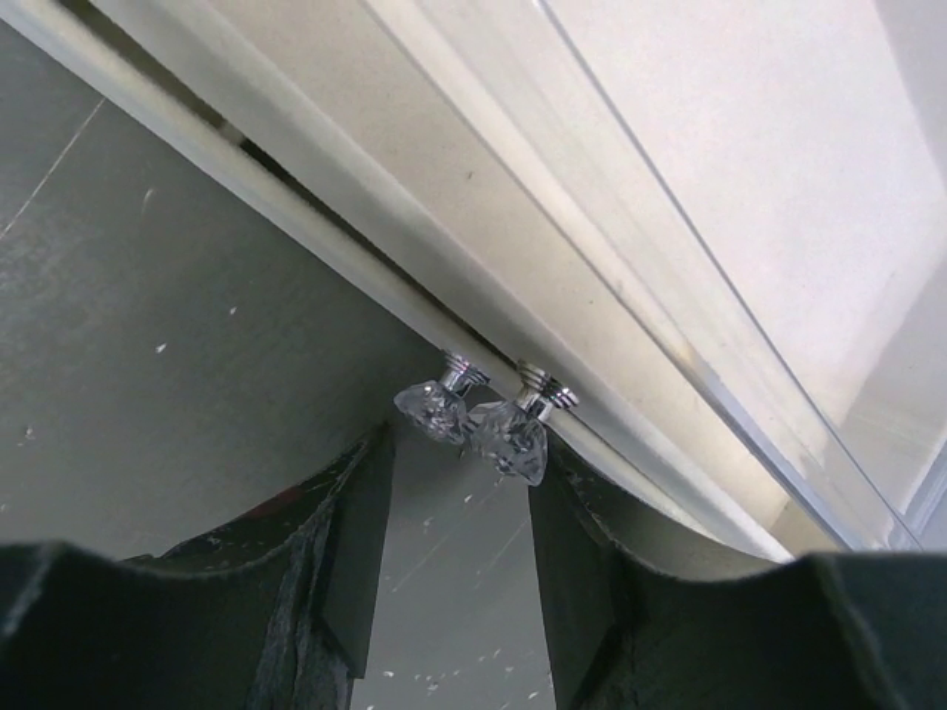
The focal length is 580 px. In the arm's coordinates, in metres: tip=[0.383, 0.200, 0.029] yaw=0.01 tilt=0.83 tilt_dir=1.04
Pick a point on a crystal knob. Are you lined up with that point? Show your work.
Crystal knob: pixel (435, 407)
Where the gripper would land, going straight down: (438, 426)
Offset right in the picture ≈ -0.012 m
Offset up in the picture ≈ 0.012 m
Picture right, in the arm's axes = (cos(yaw), sin(yaw)) = (cos(0.01), sin(0.01)) = (1.000, 0.010)
Picture up, in the arm's axes = (-sin(yaw), cos(yaw)) = (-0.010, 1.000)
Move = offset right × picture right + offset up × picture up = -0.012 × (1.000, 0.010) + 0.012 × (-0.010, 1.000) = (-0.012, 0.012) m
Target = tip + move = (0.383, 0.200) + (-0.012, 0.012) = (0.371, 0.212) m
Length of the move = √((-0.012)² + 0.012²) = 0.017 m
Lined up (within 0.02 m)? 0.017 < 0.02, so yes
